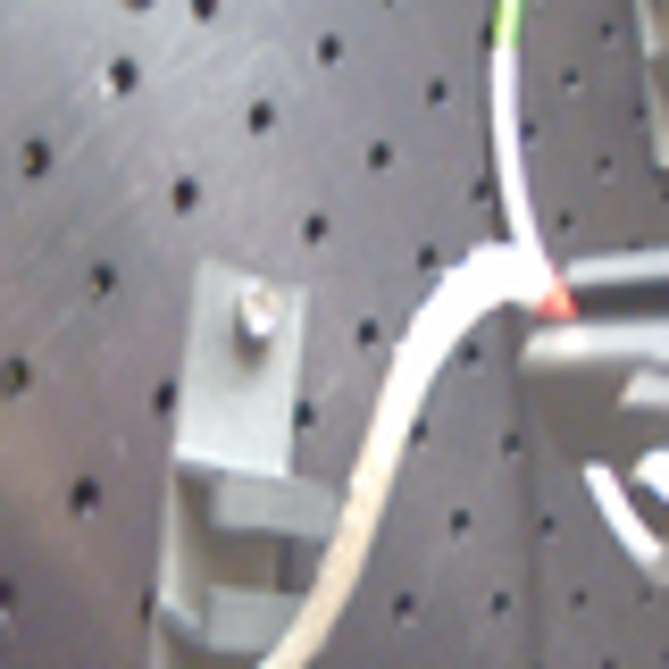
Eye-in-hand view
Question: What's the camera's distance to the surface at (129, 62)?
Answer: 187 mm.

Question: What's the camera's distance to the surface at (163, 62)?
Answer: 189 mm.

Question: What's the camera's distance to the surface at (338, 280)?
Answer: 213 mm.

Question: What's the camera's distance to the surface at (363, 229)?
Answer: 217 mm.

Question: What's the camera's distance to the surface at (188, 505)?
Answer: 187 mm.

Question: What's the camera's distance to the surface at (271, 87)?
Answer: 203 mm.

